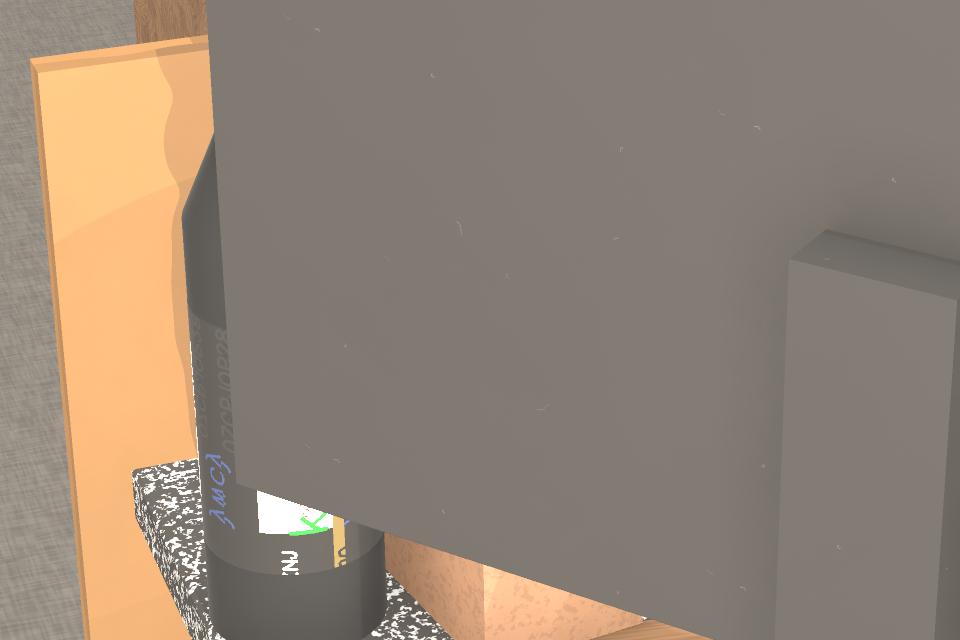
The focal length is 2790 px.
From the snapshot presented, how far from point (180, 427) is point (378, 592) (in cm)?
27.9

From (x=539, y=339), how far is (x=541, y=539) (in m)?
0.08

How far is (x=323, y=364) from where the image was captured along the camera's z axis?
100.4cm

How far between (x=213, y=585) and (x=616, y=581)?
0.26m

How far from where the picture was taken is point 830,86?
84.2 cm

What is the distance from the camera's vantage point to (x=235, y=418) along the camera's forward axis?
1040 mm

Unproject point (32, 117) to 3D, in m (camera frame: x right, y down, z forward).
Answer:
(-0.584, -0.264, 3.638)

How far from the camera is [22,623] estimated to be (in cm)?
255.3

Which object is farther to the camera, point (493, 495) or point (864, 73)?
point (493, 495)

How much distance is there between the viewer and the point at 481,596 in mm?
1129

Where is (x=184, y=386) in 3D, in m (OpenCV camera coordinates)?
(-0.150, 0.034, 1.412)

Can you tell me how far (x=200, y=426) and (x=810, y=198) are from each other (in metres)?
0.36

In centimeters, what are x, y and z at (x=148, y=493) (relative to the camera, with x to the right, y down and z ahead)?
(-15.2, 8.0, 128.1)

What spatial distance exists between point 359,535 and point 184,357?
28.5 centimetres

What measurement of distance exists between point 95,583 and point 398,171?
556mm

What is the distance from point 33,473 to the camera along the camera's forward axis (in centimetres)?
280.0

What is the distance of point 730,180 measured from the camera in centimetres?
87.5

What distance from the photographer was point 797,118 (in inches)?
33.57

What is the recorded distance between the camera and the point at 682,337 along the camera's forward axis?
2.985ft

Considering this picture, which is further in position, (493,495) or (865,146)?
(493,495)
